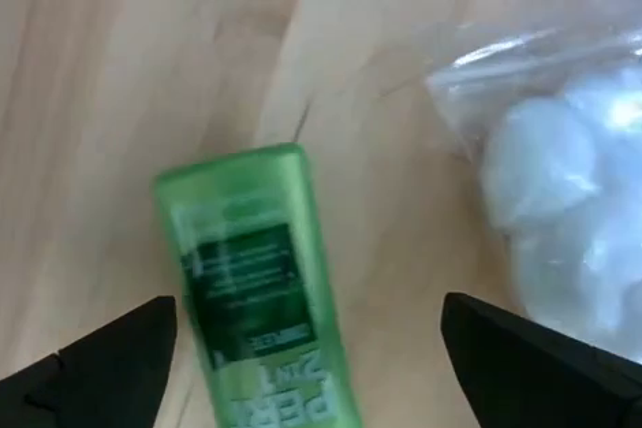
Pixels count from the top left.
Is the small green bottle on the left or right of the gripper as seen in the photo? left
